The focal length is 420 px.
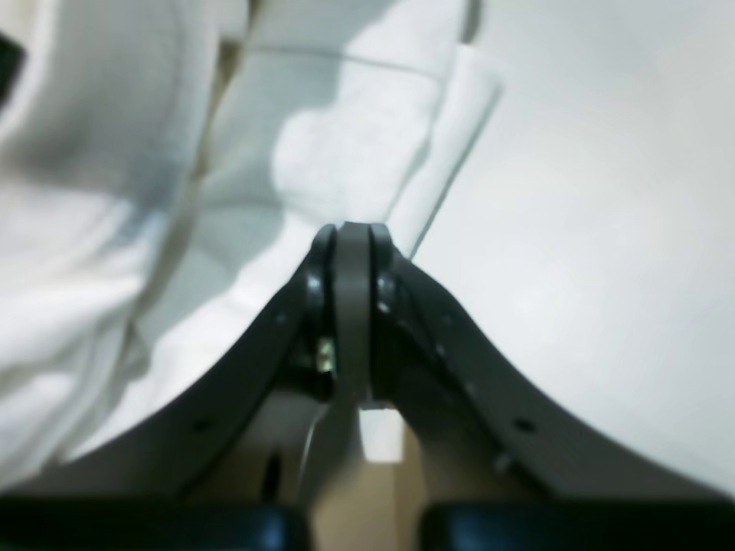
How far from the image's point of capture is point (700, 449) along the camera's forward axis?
88 mm

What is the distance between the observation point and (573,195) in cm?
10.9

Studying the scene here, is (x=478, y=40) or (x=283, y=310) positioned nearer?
(x=283, y=310)

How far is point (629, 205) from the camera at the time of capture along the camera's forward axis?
0.103 meters

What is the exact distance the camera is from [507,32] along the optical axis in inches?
5.01

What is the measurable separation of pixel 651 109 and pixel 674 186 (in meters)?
0.023

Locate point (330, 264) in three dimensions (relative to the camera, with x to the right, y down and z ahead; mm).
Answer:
(-8, -3, 97)

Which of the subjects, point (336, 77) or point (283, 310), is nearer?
point (283, 310)

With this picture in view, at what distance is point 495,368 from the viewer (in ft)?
0.222

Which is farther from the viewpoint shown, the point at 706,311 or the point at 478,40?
the point at 478,40

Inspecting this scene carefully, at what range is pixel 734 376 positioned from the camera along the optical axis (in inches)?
3.50

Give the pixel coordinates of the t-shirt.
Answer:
[50, 230]

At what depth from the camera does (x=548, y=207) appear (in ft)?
0.362

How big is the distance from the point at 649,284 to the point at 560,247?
2.2cm

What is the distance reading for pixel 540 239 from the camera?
10.9 centimetres

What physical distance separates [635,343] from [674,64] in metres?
0.076

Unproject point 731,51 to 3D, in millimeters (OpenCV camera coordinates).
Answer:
(96, -59, 105)
